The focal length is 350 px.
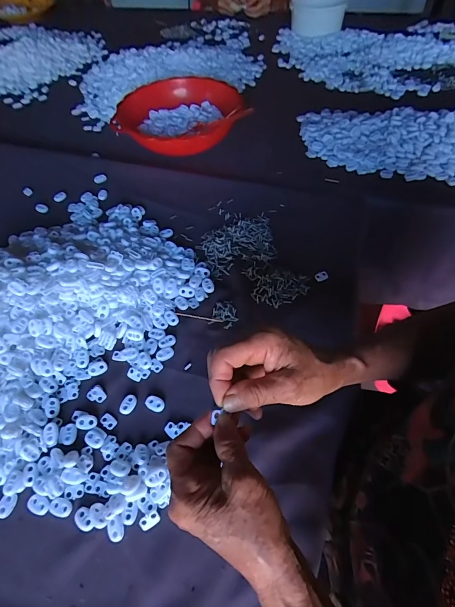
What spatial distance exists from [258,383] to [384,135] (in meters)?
0.612

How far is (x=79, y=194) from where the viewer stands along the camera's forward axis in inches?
24.39

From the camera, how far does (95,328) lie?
446mm

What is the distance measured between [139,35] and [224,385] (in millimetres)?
1279

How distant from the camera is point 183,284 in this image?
492mm

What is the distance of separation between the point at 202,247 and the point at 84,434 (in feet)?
0.990

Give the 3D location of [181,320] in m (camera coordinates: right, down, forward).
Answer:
(-0.060, 0.022, 0.460)

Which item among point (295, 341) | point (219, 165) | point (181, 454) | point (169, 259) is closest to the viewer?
point (181, 454)

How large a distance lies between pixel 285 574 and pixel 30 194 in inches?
26.46

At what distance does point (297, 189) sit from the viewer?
0.618 metres

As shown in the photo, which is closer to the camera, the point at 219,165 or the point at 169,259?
the point at 169,259

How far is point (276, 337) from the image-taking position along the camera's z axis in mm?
280

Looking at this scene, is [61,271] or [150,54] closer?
[61,271]

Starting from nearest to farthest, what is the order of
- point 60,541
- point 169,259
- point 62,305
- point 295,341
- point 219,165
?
point 295,341, point 60,541, point 62,305, point 169,259, point 219,165

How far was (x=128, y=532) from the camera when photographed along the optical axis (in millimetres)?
330

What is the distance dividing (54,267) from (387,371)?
41.3 cm

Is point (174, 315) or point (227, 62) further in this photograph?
point (227, 62)

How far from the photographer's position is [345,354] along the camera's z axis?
30.4cm

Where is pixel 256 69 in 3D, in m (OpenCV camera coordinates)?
(0.075, -0.603, 0.905)

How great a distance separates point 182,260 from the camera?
51.2cm

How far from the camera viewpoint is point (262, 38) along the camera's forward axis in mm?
1044

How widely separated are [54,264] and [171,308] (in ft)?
0.538

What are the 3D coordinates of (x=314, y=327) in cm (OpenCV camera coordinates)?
(11.0, 3.1, 44.6)
